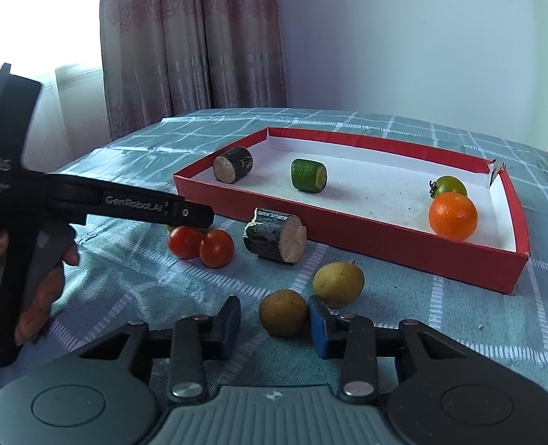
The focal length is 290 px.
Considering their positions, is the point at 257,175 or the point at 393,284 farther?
the point at 257,175

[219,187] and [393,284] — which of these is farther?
[219,187]

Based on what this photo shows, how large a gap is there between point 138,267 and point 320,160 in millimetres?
255

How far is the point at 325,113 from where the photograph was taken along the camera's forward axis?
63.6 centimetres

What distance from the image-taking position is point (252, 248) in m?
0.205

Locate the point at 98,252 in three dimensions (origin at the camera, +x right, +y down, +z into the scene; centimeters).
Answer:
(-15.8, 2.6, 22.8)

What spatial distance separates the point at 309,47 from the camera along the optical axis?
1.168 m

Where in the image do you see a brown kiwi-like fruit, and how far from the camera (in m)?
[283,311], 0.127 m

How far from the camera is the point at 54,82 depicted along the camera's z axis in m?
0.700

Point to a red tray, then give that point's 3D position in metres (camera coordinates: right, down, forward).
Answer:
[413, 243], at (0.091, 0.013, 0.175)

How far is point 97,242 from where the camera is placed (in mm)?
244

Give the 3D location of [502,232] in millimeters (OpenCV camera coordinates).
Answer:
(205, 6, 203)

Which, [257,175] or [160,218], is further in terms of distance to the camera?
[257,175]

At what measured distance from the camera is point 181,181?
0.272m

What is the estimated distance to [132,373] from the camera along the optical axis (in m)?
0.060

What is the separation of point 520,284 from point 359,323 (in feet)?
0.563

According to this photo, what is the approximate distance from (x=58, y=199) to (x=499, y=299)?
281 mm

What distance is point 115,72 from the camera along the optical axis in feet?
2.547

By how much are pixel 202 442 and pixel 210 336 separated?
5.2 cm
